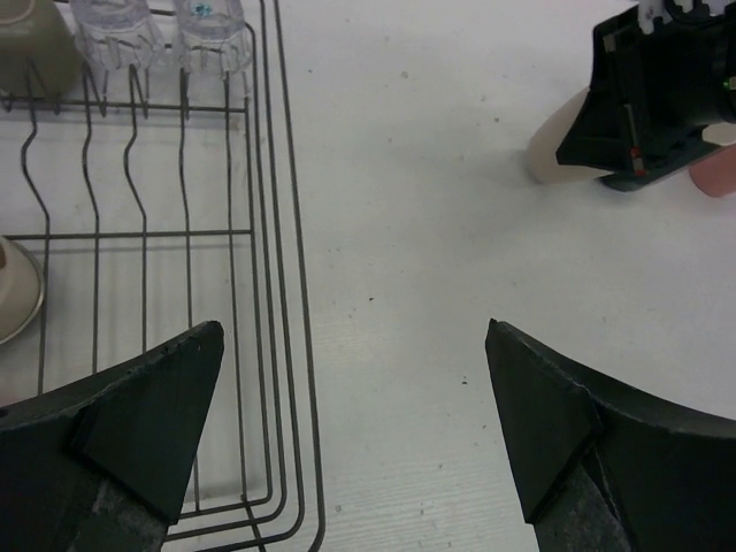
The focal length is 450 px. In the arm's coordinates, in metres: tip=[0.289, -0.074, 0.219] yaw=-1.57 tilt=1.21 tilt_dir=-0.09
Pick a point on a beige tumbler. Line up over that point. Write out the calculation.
Beige tumbler: at (21, 276)
Where the gripper would land: (292, 405)
Gap right in the image ~ -0.170 m
Gap up in the image ~ 0.065 m
Image right, in the arm's axes = (cos(yaw), sin(yaw)) = (cos(-1.57), sin(-1.57)) = (0.001, -1.000)
Image up, in the arm's axes = (-sin(yaw), cos(yaw)) = (1.000, 0.001)
Move = gap right * image right + gap up * image up = -0.170 * (0.001, -1.000) + 0.065 * (1.000, 0.001) = (0.065, 0.170) m
Target = tip + move = (0.289, -0.074) + (0.065, 0.170) = (0.354, 0.096) m
Distance to move = sqrt(0.065**2 + 0.170**2) = 0.182 m
Lined up before moving (within 0.02 m)? 0.182 >= 0.02, so no
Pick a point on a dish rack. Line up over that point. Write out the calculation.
Dish rack: at (150, 194)
Where the gripper would land: (292, 405)
Gap right in the image ~ -0.122 m
Gap up in the image ~ 0.155 m
Image right, in the arm's axes = (cos(yaw), sin(yaw)) = (cos(-1.57), sin(-1.57)) = (0.001, -1.000)
Image up, in the arm's axes = (-sin(yaw), cos(yaw)) = (1.000, 0.001)
Move = gap right * image right + gap up * image up = -0.122 * (0.001, -1.000) + 0.155 * (1.000, 0.001) = (0.155, 0.122) m
Target = tip + move = (0.289, -0.074) + (0.155, 0.122) = (0.444, 0.048) m
Distance to move = sqrt(0.155**2 + 0.122**2) = 0.197 m
Lined up before moving (within 0.02 m)? 0.197 >= 0.02, so no
